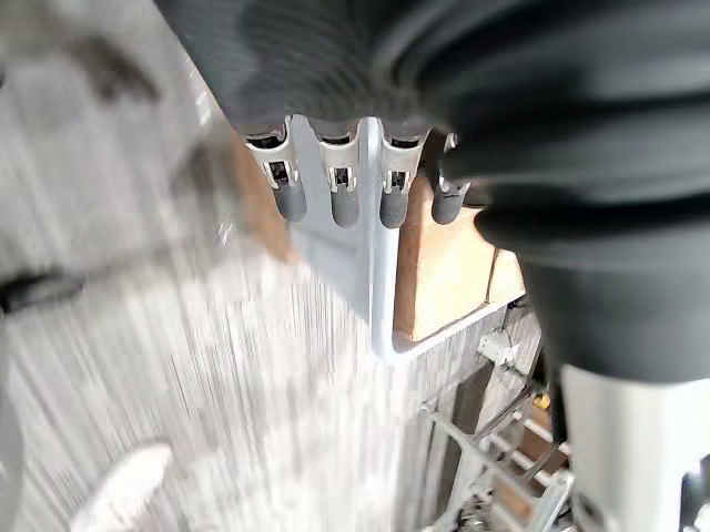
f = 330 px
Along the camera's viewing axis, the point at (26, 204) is 19.4 in out.
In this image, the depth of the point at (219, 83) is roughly 2.9 in.
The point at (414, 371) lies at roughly 57.0 in from the camera.
